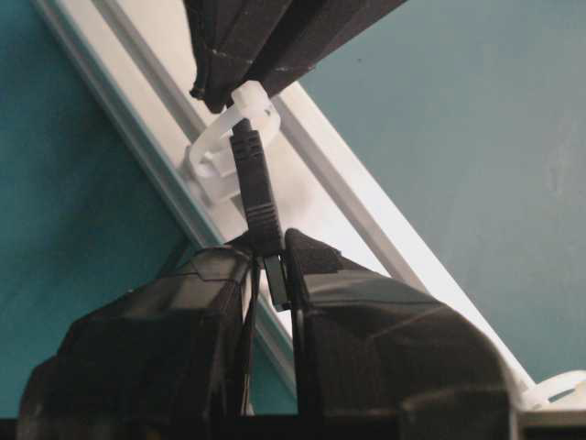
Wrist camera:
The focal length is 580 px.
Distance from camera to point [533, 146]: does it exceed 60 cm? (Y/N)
N.
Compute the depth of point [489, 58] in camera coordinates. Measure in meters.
0.273 m.
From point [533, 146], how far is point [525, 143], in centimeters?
0.4 cm.
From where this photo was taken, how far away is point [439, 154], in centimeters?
24.4 cm.
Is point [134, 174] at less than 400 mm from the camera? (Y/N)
Y.
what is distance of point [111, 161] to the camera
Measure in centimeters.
21.3 cm.
